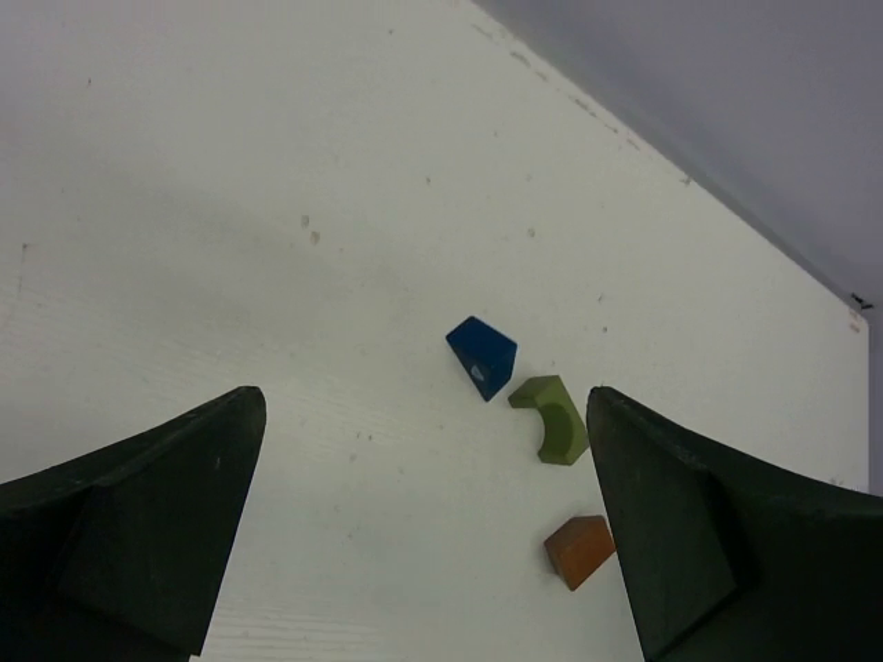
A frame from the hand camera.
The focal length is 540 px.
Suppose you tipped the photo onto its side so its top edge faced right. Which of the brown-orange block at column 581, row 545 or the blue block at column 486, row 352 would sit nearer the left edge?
the brown-orange block
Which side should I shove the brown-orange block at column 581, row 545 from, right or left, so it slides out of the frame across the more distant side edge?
right
